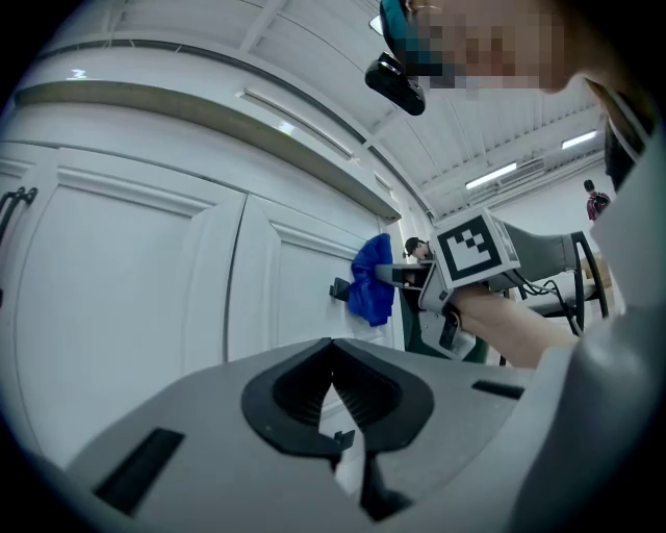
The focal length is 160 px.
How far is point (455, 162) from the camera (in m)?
2.012
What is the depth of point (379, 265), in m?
0.248
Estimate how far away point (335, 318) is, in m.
0.221
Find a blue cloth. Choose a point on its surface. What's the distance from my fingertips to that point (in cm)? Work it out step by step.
Where the fingertips would meet: pixel (342, 338), depth ≈ 11.0 cm
Blue cloth: pixel (370, 297), depth ≈ 24.1 cm
Ahead = object depth - fingertip depth = 24.1 - 11.0 = 13.1 cm
Right of the fingertips ≈ 5.5 cm
Down from the fingertips ≈ -0.4 cm
Total distance = √(ahead² + right² + down²) = √(13.1² + 5.5² + (-0.4)²) = 14.2 cm
